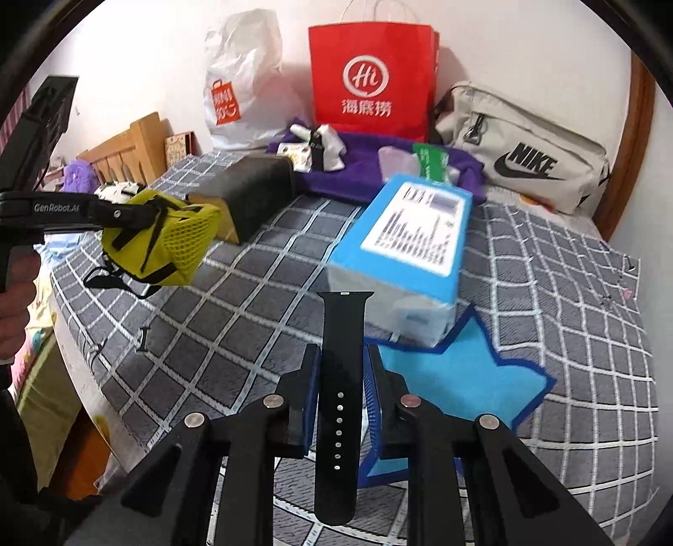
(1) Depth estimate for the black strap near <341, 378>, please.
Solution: around 11.6 centimetres
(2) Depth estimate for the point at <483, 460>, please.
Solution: around 5.1 centimetres
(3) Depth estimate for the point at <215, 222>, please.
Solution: around 15.7 centimetres
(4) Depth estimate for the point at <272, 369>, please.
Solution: around 17.6 centimetres
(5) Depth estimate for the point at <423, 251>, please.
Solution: around 17.3 centimetres
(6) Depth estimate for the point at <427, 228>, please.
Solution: around 19.0 centimetres
